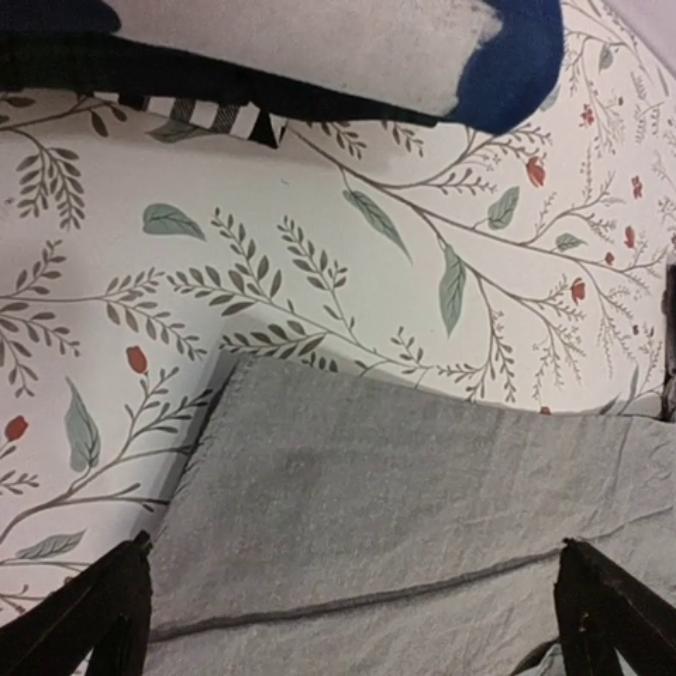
<question>Please report the distance between the fingertips and the grey garment seen at [361, 527].
A) 18.8 cm
B) 6.8 cm
C) 11.3 cm
D) 4.1 cm</question>
<answer>C)</answer>
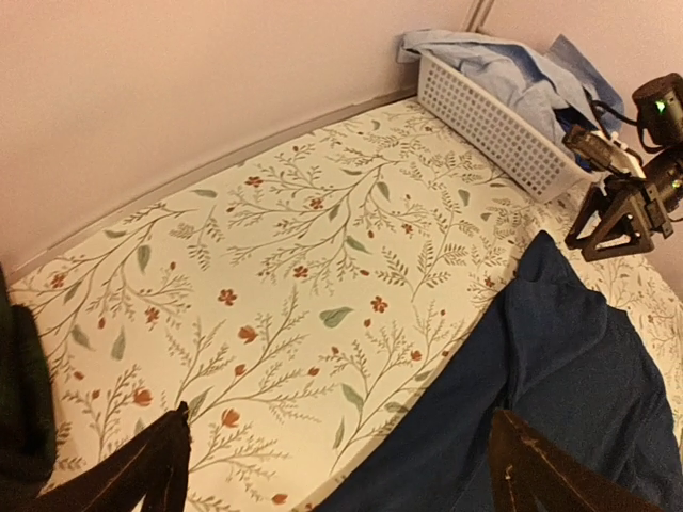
<question>Please report the distance between the fingertips and the navy blue T-shirt seen at [551, 354].
A) 23.3 cm
B) 34.5 cm
C) 15.7 cm
D) 51.2 cm</question>
<answer>B)</answer>
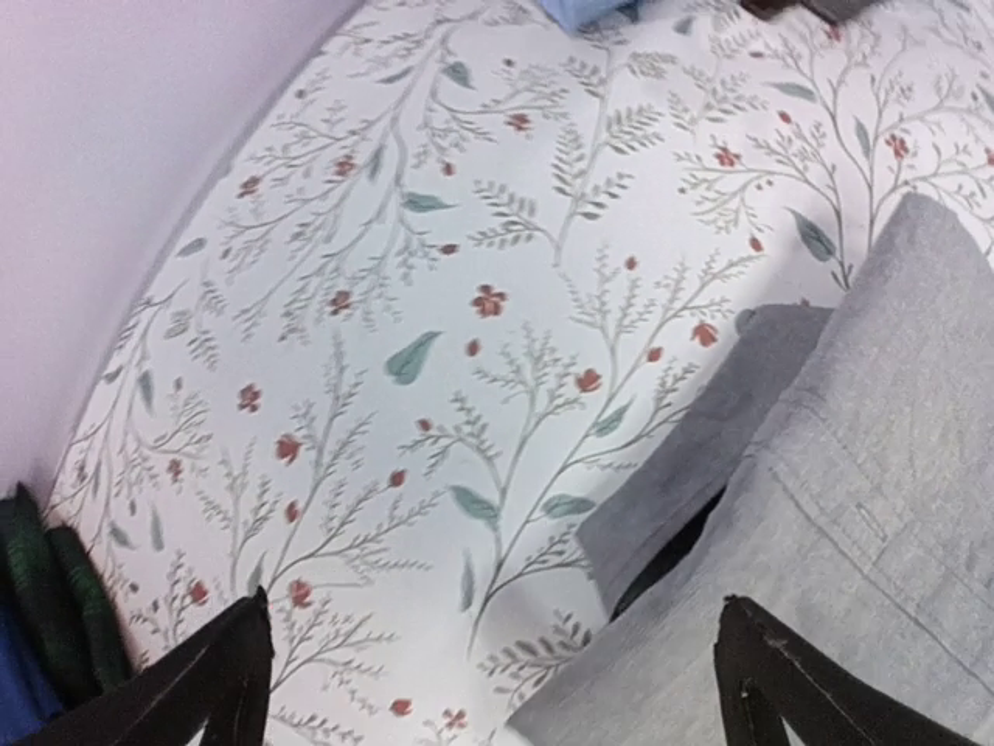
<question>Please report the distance between the fingertips and the grey garment seen at [695, 462].
A) 3.0 cm
B) 12.6 cm
C) 6.1 cm</question>
<answer>B)</answer>
